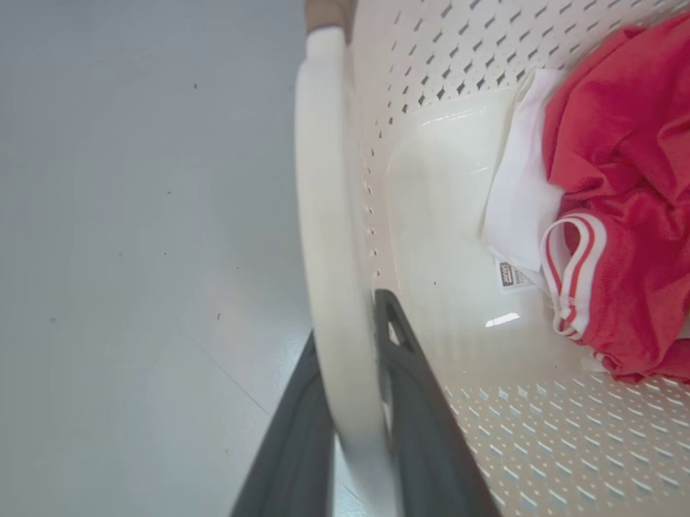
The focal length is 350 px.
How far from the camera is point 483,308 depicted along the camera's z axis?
8.62 inches

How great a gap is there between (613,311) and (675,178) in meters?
0.074

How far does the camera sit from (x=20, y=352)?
24.1 centimetres

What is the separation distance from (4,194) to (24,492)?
210 mm

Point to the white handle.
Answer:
[330,179]

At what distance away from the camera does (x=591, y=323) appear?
184 mm

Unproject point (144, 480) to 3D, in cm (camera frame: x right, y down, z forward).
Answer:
(-13.6, 15.1, 24.4)

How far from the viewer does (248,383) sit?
0.776 feet

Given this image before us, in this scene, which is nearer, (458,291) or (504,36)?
(504,36)

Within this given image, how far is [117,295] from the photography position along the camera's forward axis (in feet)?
0.770

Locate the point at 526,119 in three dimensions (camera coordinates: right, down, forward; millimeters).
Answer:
(106, -82, 196)

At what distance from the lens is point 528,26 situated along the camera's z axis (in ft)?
0.515

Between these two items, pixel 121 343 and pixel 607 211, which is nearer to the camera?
pixel 607 211

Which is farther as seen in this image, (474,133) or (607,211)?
(474,133)

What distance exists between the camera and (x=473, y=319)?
0.721 feet

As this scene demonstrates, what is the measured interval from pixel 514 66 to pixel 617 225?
0.103m

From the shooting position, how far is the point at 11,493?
251 mm

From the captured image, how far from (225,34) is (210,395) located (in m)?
0.231
